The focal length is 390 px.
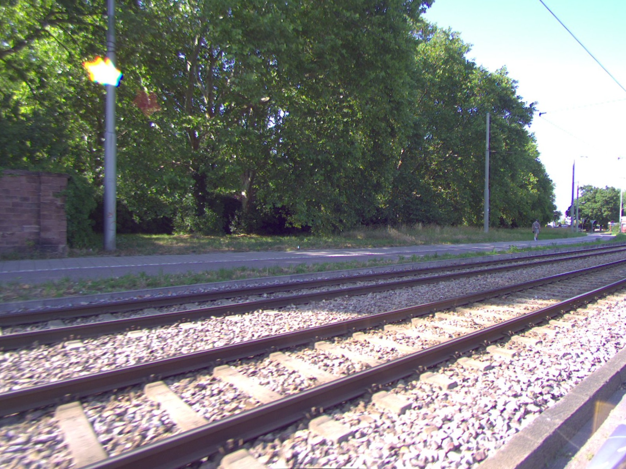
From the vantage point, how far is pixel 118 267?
31.8ft

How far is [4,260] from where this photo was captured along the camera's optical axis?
34.1 ft

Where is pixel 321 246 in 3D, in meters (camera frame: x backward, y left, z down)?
(-17.21, -0.41, 0.50)

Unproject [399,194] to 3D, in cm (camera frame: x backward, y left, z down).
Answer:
(-3556, -795, -354)

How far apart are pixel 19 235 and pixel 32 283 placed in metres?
4.83

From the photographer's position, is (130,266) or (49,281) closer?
(49,281)

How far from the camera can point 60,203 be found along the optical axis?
36.7 ft

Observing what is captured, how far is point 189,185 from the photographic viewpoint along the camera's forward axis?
17146 mm

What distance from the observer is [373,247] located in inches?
707

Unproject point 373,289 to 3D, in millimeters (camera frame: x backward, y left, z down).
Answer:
(-7751, -1204, 1061)

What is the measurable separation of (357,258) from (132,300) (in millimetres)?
6944

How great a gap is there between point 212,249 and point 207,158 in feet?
23.8

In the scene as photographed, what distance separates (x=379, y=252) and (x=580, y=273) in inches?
264

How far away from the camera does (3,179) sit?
34.6ft

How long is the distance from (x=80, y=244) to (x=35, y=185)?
208 cm

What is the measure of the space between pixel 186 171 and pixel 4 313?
39.6 feet

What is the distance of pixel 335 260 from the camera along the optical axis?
1177 centimetres

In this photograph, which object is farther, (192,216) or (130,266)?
(192,216)

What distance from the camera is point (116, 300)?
23.0 feet

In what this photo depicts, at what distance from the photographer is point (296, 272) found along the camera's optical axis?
390 inches

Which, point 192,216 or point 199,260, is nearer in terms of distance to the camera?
point 199,260

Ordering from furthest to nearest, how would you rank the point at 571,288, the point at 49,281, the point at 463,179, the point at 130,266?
1. the point at 463,179
2. the point at 130,266
3. the point at 571,288
4. the point at 49,281

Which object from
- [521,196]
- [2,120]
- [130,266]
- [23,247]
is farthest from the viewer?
[521,196]
